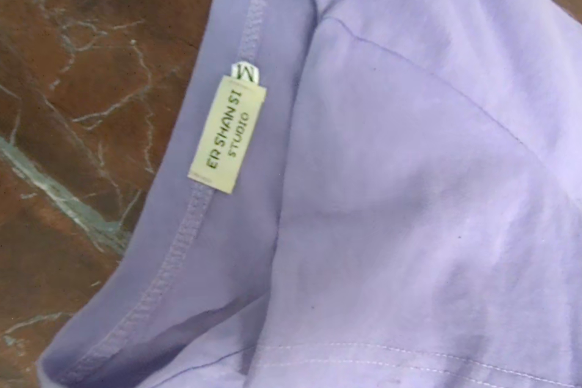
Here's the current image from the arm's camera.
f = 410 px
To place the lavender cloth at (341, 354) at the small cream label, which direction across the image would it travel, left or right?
left
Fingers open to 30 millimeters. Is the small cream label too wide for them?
no
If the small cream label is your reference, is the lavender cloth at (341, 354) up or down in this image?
down
